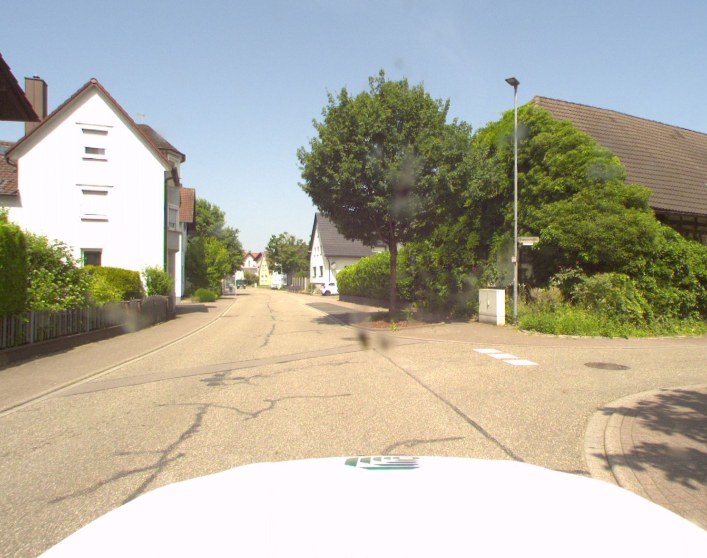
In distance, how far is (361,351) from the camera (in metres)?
9.91

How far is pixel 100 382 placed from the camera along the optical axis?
7.57 metres

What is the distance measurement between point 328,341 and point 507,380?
548cm

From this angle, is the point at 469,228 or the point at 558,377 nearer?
the point at 558,377

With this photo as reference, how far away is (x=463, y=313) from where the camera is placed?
58.5ft

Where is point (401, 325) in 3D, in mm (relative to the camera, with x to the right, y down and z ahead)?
(1560, 1464, 14482)

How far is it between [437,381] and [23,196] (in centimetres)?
1962

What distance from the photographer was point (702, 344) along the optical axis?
11797 millimetres

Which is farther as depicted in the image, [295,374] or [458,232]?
[458,232]

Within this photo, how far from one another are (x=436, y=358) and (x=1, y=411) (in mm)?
6787

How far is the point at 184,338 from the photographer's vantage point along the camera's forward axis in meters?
13.4

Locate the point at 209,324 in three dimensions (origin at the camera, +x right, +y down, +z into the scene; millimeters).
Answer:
(-5417, 1704, 17778)

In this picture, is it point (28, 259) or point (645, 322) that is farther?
point (645, 322)

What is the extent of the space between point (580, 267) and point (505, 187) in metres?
6.04

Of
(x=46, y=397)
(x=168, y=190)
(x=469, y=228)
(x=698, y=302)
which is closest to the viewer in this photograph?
(x=46, y=397)

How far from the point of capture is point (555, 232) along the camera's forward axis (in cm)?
1396

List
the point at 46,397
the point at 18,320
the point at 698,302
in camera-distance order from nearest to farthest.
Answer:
the point at 46,397 → the point at 18,320 → the point at 698,302

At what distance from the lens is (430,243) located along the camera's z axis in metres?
21.9

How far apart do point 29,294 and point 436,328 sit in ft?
33.2

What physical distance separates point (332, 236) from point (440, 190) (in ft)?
136

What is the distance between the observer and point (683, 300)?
14.1m

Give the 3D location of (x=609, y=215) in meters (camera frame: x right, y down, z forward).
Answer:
(7.73, -1.89, 13.52)

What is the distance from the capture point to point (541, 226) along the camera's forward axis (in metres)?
15.0
